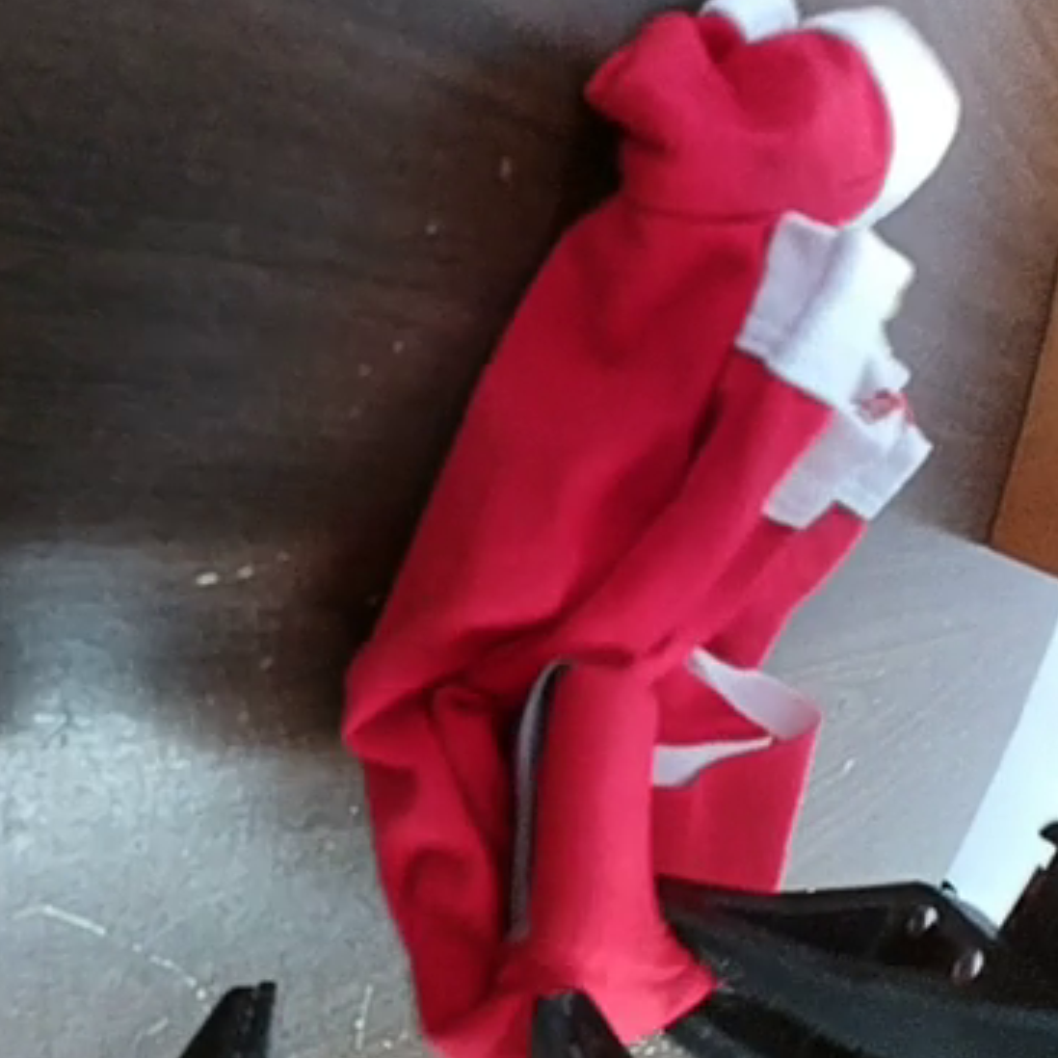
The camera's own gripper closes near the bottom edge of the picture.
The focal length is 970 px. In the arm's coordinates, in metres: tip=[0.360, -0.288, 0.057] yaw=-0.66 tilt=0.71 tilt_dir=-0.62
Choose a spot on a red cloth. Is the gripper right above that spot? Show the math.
Red cloth: pixel (596, 533)
Going straight down, the gripper lands at: (190, 814)
Gap right in the picture ≈ 0.053 m
Gap up in the picture ≈ 0.034 m
Picture right, in the arm's axes = (cos(yaw), sin(yaw)) = (cos(-0.66), sin(-0.66)) = (0.790, -0.613)
Picture up, in the arm's axes = (-sin(yaw), cos(yaw)) = (0.613, 0.790)
Move = gap right * picture right + gap up * picture up = 0.053 * (0.790, -0.613) + 0.034 * (0.613, 0.790) = (0.063, -0.006) m
Target = tip + move = (0.360, -0.288) + (0.063, -0.006) = (0.423, -0.294) m
Length of the move = sqrt(0.063^2 + (-0.006)^2) = 0.063 m
Lined up (within 0.02 m)? 0.063 >= 0.02, so no
